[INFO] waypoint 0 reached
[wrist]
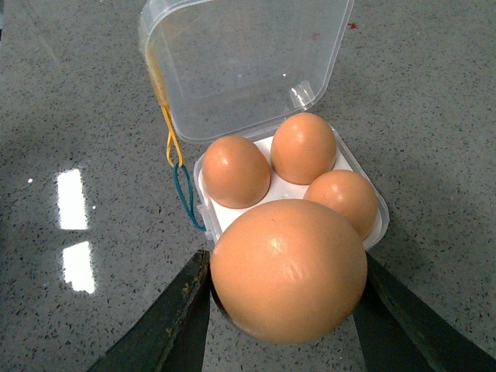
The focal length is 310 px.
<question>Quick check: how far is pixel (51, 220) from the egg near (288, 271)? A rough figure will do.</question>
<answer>~9 in</answer>
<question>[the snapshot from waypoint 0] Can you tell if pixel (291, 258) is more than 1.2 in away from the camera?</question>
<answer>Yes</answer>
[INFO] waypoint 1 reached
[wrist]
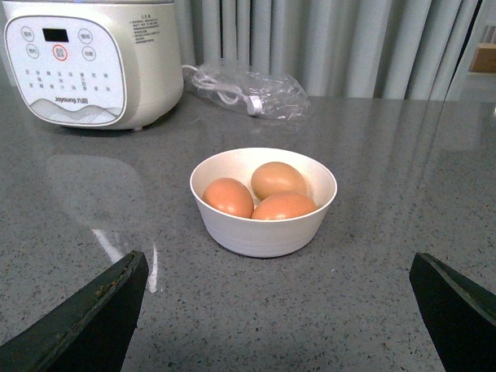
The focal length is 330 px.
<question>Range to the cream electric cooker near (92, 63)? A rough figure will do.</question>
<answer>~15 in</answer>
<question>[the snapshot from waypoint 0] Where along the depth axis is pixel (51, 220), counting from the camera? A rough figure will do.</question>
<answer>~9 in</answer>
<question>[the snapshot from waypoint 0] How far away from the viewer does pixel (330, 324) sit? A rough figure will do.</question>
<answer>~3 in</answer>
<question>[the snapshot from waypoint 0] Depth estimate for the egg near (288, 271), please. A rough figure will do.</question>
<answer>~3 in</answer>
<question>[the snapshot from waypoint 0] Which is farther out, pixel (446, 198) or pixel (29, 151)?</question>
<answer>Pixel (29, 151)</answer>
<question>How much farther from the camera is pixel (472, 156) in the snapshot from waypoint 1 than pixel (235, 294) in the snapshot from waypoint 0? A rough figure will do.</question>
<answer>14 in</answer>
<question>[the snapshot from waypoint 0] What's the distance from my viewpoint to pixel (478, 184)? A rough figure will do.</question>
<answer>~9 in</answer>
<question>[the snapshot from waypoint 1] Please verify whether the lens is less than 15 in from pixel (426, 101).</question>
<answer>No</answer>
